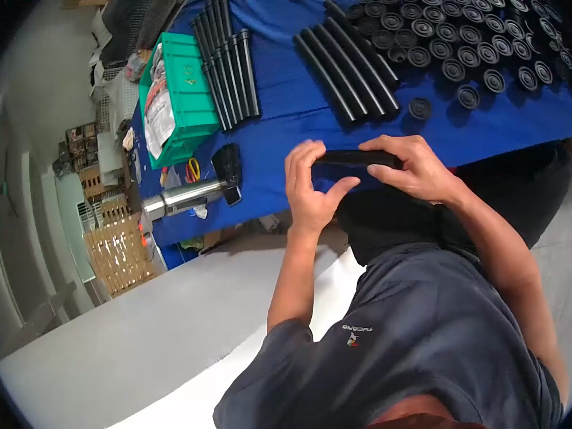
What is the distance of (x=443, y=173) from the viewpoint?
231mm

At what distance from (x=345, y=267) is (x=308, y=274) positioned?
0.512m

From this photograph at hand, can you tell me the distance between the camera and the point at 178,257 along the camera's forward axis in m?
1.436

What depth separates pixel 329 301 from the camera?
0.740 m

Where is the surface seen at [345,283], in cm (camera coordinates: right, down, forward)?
(22.9, 26.6, 79.6)

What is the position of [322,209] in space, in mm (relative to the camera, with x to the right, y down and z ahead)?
(53, -7, 319)

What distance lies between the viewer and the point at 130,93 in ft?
7.133

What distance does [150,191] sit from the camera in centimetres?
121.9

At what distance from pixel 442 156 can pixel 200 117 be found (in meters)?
0.545

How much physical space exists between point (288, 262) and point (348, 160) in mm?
211

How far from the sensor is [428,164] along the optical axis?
8.91 inches

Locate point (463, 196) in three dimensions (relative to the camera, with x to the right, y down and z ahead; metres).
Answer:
(0.239, -0.026, 0.223)

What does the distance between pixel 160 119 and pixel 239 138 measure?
254 mm

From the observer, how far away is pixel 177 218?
0.934m

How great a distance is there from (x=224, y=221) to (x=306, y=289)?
41.7cm

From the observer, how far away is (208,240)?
1352mm

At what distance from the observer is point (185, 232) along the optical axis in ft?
3.007
